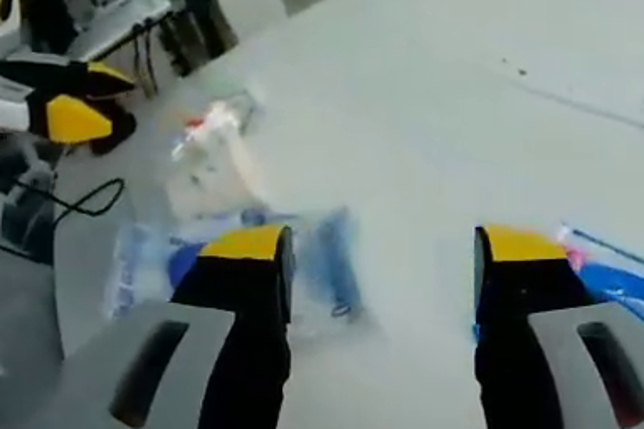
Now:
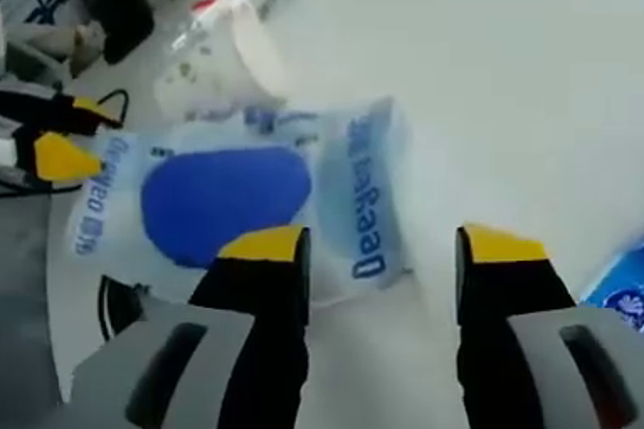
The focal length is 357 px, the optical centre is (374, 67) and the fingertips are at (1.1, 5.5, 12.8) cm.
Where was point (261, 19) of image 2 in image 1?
[241, 136]
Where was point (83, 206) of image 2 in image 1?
[117, 279]
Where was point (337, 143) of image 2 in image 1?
[311, 236]
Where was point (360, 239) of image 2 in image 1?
[332, 294]
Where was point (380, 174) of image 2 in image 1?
[343, 255]
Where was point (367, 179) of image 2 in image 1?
[334, 258]
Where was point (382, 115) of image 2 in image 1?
[341, 217]
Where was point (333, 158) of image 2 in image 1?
[309, 247]
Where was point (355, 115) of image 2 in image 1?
[321, 216]
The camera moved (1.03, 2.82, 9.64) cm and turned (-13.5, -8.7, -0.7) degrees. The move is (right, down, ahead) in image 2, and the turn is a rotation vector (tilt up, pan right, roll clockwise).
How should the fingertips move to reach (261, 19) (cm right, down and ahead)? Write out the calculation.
In image 1: (241, 136)
Lens distortion: too large to triangulate
Depth by eye ≈ 33.2 cm
Right of the camera ≈ -11.0 cm
Down from the camera ≈ -4.7 cm
From the fingertips = (right, down, depth) - fingertips = (-11.0, -4.7, 33.2) - (1.1, 5.5, 12.8) = (-12.1, -10.2, 20.4) cm
Would closing now pinch that exact spot? no
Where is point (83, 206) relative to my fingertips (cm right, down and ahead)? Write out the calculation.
In image 1: (117, 279)
Lens distortion: large, but it has little effect on this depth
Without the rotation = (117, 279) rotated by (13.5, 8.7, 0.7) degrees = (209, 163)
Disparity in x = 209 - 83 = 126 px
Pixels from centre = 209 - 374 = -165 px
Depth = (focal length * move right - pixels from centre * move ahead) / disparity = (357 * 1.03 - (-165) * 9.64) / 126 = (367.71 - (-1590.6)) / 126 = 1958.31 / 126 = 15.5 cm
Right of the camera ≈ -18.4 cm
Down from the camera ≈ 8.7 cm
From the fingertips = (right, down, depth) - fingertips = (-18.4, 8.7, 15.5) - (1.1, 5.5, 12.8) = (-19.5, 3.2, 2.7) cm
Would closing now pinch that exact spot? no
